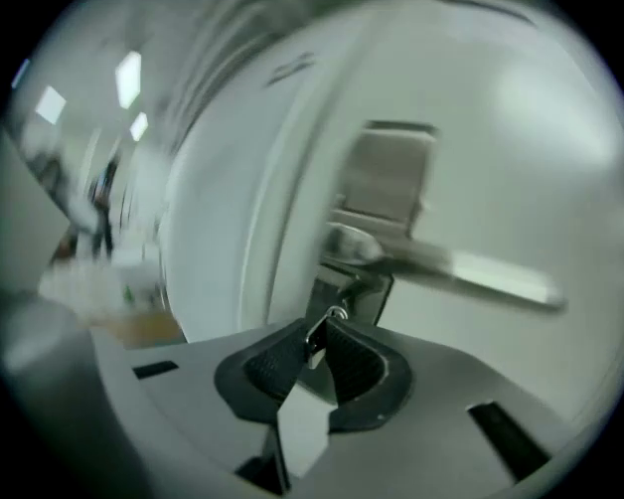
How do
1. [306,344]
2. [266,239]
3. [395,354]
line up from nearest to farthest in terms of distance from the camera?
[395,354] < [306,344] < [266,239]

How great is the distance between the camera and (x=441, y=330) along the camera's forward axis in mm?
91

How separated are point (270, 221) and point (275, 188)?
53 mm

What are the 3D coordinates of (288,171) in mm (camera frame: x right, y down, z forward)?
(-35, -116, 208)

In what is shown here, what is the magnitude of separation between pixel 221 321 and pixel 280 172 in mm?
399

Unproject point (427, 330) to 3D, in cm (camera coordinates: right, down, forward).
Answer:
(9.5, 6.8, 9.7)

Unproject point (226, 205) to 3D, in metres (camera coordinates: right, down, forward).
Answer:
(-0.228, -0.116, 0.359)

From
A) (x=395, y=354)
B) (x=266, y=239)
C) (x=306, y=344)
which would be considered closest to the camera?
(x=395, y=354)

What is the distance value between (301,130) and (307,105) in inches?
2.36

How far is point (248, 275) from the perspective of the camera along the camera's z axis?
0.250 metres

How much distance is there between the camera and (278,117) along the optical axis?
0.269 metres

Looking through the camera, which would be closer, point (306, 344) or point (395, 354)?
point (395, 354)

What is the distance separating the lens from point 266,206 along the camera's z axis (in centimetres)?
23.0

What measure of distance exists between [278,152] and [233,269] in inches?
10.12

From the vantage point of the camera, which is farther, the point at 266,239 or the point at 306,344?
the point at 266,239

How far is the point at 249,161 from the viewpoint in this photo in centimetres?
31.2

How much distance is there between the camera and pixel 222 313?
0.349 metres

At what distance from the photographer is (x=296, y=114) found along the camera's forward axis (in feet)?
0.698

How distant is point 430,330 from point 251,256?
25.5cm

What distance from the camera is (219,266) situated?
1.176 feet

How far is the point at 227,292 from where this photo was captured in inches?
13.00

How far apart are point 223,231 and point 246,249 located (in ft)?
0.520
